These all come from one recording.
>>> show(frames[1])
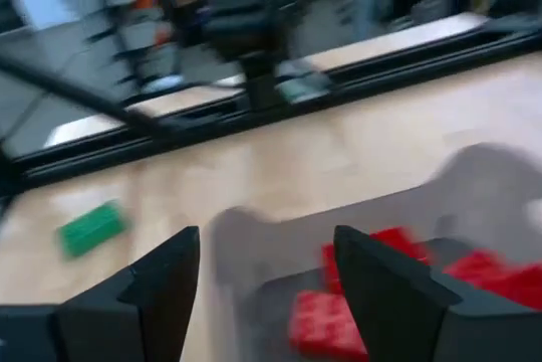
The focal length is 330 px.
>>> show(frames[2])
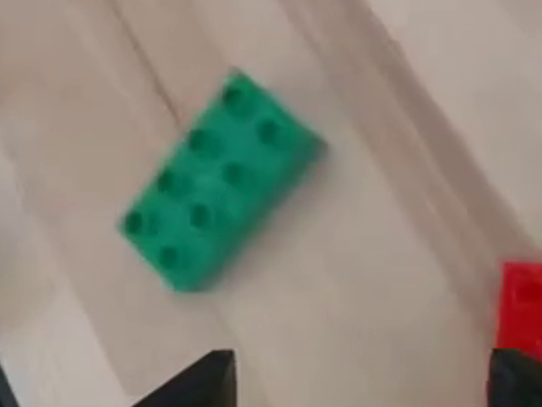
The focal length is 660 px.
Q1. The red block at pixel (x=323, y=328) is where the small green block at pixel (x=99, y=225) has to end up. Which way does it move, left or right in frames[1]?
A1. right

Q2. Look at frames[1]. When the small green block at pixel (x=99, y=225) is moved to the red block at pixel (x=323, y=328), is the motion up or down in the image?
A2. down

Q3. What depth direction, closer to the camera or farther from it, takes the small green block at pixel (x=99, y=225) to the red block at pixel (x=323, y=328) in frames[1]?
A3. closer

